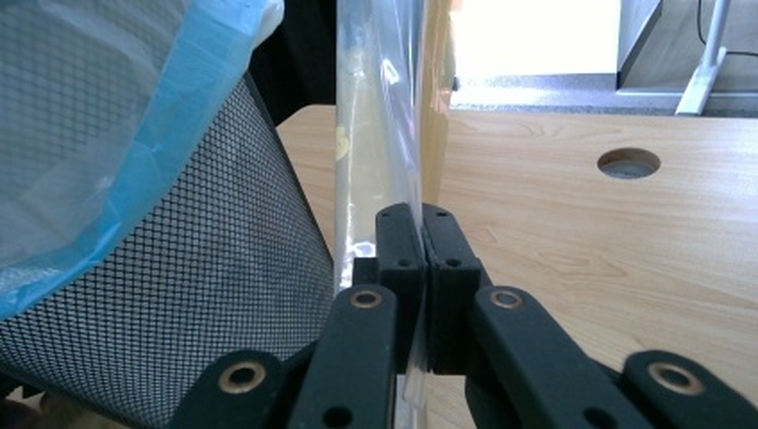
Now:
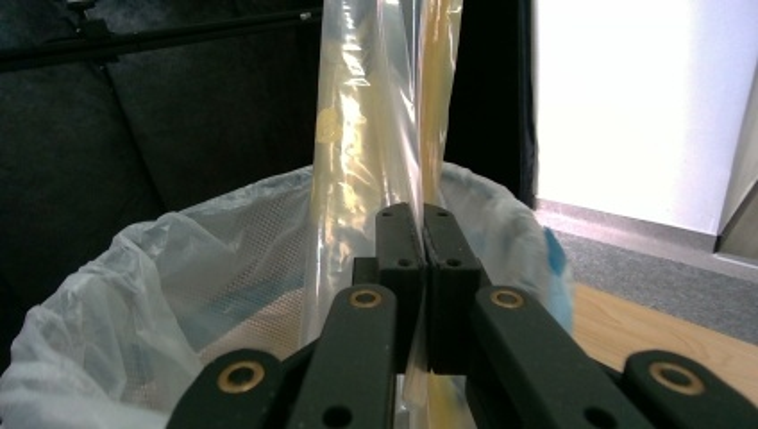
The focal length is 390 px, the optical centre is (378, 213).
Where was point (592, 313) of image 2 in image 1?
[453, 128]
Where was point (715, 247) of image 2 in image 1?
[617, 84]
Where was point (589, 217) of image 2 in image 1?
[505, 83]
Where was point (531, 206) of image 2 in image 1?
[452, 86]
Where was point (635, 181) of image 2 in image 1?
[540, 35]
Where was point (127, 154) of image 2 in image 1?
out of view
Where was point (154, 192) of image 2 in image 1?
hidden
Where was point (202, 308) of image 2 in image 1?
out of view
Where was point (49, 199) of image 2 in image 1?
out of view
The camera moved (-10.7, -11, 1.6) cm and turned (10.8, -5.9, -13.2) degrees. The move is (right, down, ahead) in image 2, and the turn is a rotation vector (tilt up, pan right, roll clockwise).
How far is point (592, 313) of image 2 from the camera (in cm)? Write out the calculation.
In image 1: (453, 128)
Lens distortion: small
With the camera's turn undone = (453, 128) rotated by (-10.8, 5.9, 13.2) degrees = (503, 225)
Shift in x = 503 - 592 = -89 px
Pixels from centre = 503 - 378 = 125 px
Depth = (focal length · move right - pixels from centre · move ahead) / shift = (390 · (-10.7) - 125 · 1.6) / (-89) = (-4173 - 200) / (-89) = -4373 / (-89) = 49.1 cm
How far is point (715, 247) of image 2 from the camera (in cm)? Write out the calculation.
In image 1: (617, 84)
Lens distortion: small
With the camera's turn undone = (617, 84) rotated by (-10.8, 5.9, 13.2) degrees = (683, 219)
Shift in x = 683 - 715 = -32 px
Pixels from centre = 683 - 378 = 305 px
Depth = (focal length · move right - pixels from centre · move ahead) / shift = (390 · (-10.7) - 305 · 1.6) / (-32) = (-4173 - 488) / (-32) = -4661 / (-32) = 145.7 cm
